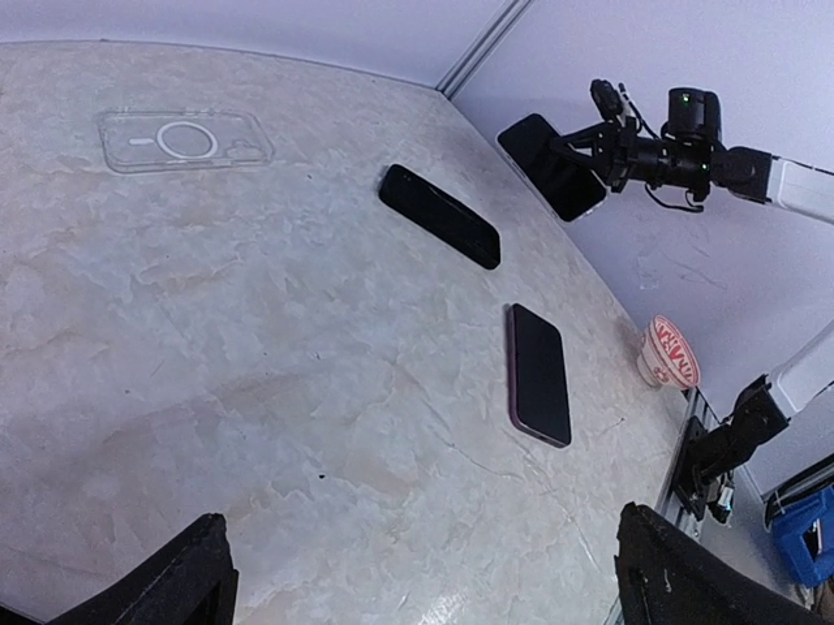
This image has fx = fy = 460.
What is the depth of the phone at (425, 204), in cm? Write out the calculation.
True span ≈ 15.1 cm
Edges: (385, 178), (499, 252)
Span in the image = √((499 - 385)² + (252 - 178)²) = 136 px
Depth = focal length · true span / span in the image = 460 · 15.1 / 136 = 51.1 cm
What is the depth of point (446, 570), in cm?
25.2
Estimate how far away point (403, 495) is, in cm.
27.0
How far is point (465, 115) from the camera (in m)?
0.86
